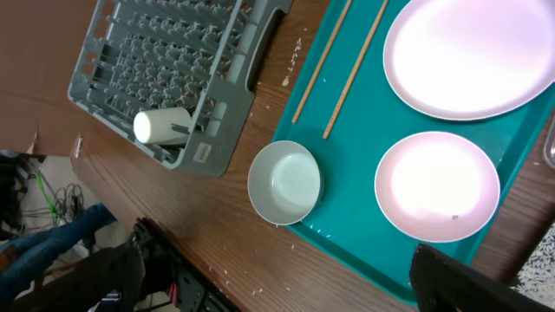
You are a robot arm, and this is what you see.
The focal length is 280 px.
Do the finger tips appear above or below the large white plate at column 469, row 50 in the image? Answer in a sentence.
In the image, the finger tips are below the large white plate at column 469, row 50.
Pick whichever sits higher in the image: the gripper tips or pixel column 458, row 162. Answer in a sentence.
In the image, pixel column 458, row 162 appears higher than the gripper tips.
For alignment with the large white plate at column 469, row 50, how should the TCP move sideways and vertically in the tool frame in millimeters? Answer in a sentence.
Along its own axes, the gripper should go toward the large white plate at column 469, row 50 by 233 mm to the right and 46 mm up.
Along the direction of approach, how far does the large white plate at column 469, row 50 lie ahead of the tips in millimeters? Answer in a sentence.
Measured along the approach axis, the fingertips are short of the large white plate at column 469, row 50 by 289 mm.
